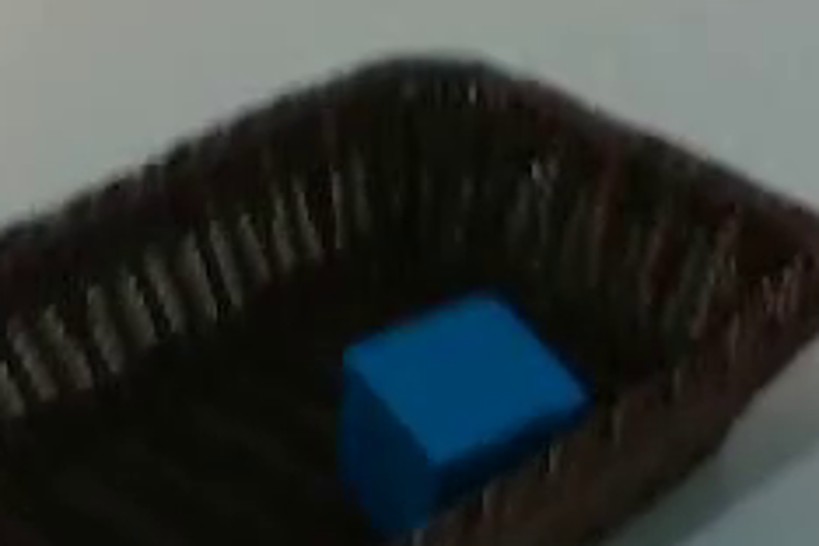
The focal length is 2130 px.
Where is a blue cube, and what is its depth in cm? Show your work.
Location: (460, 390)
Edges: (343, 463), (537, 338)
Apparent size = √((537 − 343)² + (463 − 338)²) = 231 px
Physical size ≈ 6.4 cm
Depth = focal length × physical size ÷ apparent size = 2130 × 6.4 ÷ 231 = 59.0 cm
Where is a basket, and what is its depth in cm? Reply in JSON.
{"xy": [54, 460], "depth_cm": 62.9}
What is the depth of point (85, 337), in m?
0.632
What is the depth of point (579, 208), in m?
0.663
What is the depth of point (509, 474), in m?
0.560
